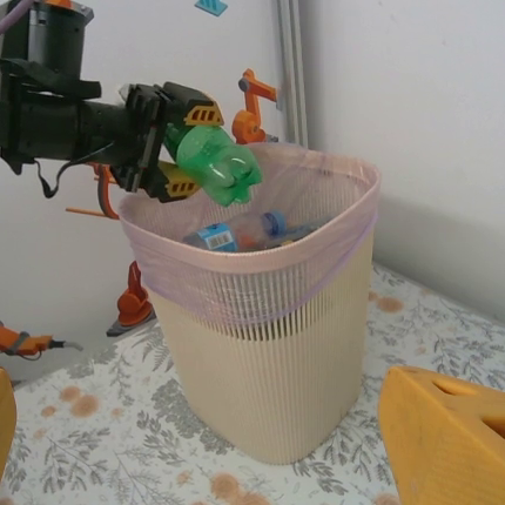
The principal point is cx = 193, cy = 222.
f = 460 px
Quick one: the green bottle relative to the gripper fingertips, in cm, axes x right, y down, z forward? (2.4, -8.7, 35.0)
